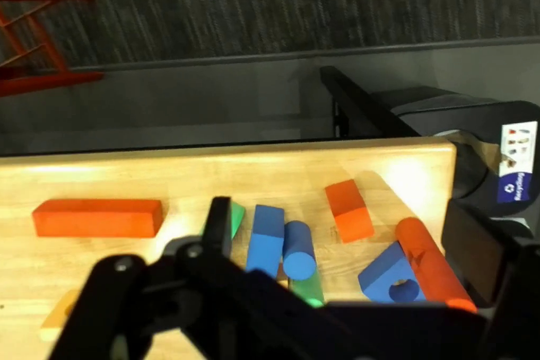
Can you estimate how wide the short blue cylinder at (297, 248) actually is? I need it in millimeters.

35 mm

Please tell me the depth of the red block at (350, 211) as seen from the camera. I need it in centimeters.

41.5 cm

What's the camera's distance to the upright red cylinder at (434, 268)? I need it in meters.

0.402 m

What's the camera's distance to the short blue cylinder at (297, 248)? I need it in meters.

0.441 m

